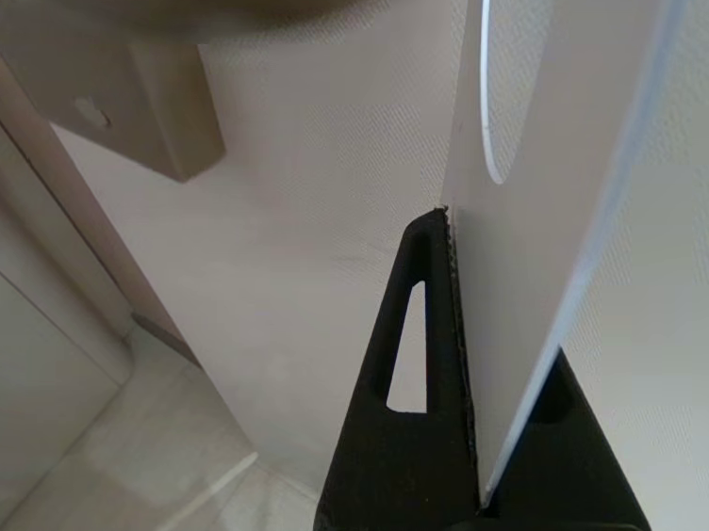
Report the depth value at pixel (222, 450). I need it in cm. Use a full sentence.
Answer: The estimated depth of pixel (222, 450) from the camera is 100.4 cm.
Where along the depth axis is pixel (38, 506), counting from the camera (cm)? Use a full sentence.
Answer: The depth of pixel (38, 506) is 101.4 cm.
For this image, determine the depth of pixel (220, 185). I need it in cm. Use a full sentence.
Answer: In this image, the depth of pixel (220, 185) is roughly 27.7 cm.
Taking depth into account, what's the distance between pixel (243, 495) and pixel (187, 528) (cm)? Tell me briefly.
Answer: Straight-line distance, pixel (243, 495) to pixel (187, 528): 10.0 cm.
